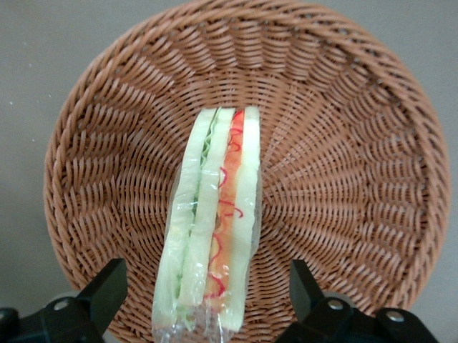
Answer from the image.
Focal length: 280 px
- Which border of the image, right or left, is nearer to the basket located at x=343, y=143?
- Right
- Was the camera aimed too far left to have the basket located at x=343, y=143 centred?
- Yes
